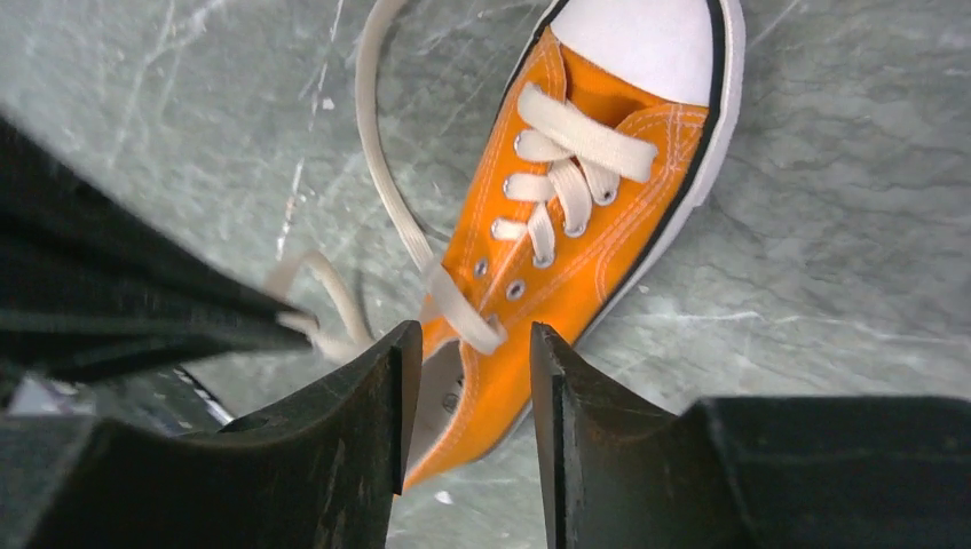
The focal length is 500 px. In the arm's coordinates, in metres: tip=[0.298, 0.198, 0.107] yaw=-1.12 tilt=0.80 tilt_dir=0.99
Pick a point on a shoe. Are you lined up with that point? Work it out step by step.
Shoe: at (605, 153)
Going straight down, the gripper lands at: (537, 299)
Error right in the picture ≈ 0.026 m
Error up in the picture ≈ 0.053 m
Picture right, in the arm's axes = (cos(yaw), sin(yaw)) = (cos(-1.12), sin(-1.12)) = (0.436, -0.900)
Picture up, in the arm's axes = (-sin(yaw), cos(yaw)) = (0.900, 0.436)
Move = error right * picture right + error up * picture up = 0.026 * (0.436, -0.900) + 0.053 * (0.900, 0.436) = (0.059, 0.000) m
Goal = tip + move = (0.298, 0.198) + (0.059, 0.000) = (0.357, 0.198) m
Length of the move = sqrt(0.059^2 + 0.000^2) = 0.059 m
Lined up (within 0.02 m)? 0.059 >= 0.02, so no
